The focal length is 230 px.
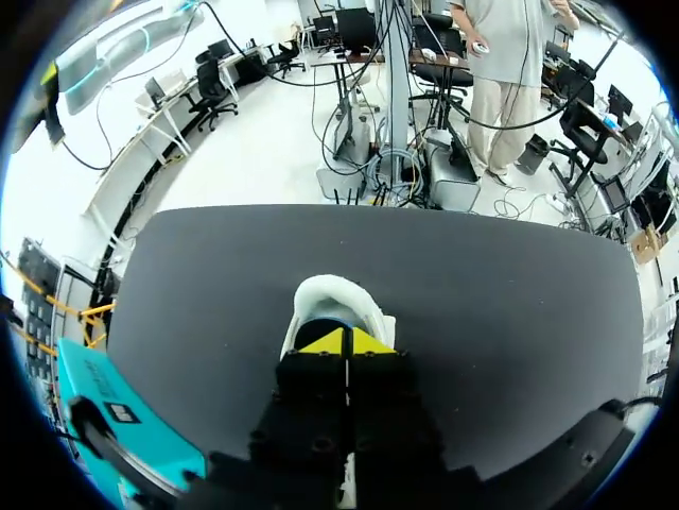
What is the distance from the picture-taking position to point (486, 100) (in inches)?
28.05

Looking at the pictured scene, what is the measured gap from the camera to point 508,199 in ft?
3.75

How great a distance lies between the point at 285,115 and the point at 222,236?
227.0 centimetres

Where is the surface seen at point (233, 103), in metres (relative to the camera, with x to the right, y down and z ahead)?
(-1.565, -2.077, 2.388)

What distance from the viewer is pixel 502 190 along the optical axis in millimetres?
1176

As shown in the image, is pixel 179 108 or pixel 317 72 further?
pixel 317 72

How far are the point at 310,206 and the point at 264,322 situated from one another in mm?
176

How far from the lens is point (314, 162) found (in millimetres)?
1537

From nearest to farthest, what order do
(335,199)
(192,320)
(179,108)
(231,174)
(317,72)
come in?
(192,320)
(335,199)
(231,174)
(179,108)
(317,72)

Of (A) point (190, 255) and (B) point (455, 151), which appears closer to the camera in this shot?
(A) point (190, 255)

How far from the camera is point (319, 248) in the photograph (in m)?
0.29

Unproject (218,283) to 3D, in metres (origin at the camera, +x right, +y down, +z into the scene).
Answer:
(-0.183, 0.048, 0.286)

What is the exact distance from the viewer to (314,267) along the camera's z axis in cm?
27.6

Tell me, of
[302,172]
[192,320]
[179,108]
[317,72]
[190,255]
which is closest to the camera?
[192,320]

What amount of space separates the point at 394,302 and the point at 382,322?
0.10 metres

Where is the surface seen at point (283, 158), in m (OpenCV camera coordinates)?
(-0.480, -0.724, 1.629)

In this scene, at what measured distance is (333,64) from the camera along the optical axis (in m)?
0.79

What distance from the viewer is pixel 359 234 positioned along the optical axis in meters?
0.29

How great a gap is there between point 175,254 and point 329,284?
1.192 ft

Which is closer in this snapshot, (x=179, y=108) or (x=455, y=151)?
(x=455, y=151)

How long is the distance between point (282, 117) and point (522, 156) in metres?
2.28

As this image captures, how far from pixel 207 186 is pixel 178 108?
1976mm

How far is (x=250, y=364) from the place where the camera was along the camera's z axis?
0.740ft
